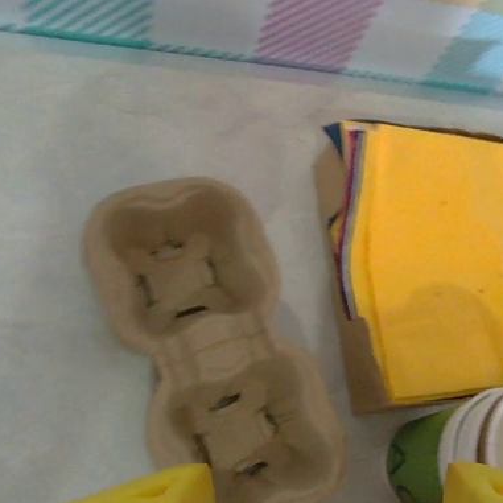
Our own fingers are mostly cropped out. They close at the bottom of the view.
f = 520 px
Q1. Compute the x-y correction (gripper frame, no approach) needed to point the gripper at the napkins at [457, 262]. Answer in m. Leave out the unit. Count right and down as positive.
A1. [+0.10, +0.08]

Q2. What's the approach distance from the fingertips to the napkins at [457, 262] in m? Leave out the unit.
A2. 0.31

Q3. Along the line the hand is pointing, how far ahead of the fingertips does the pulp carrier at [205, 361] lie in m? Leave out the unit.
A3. 0.18

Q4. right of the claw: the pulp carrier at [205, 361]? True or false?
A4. False.

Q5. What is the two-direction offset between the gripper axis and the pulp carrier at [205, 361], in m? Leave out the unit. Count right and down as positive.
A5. [-0.07, +0.09]

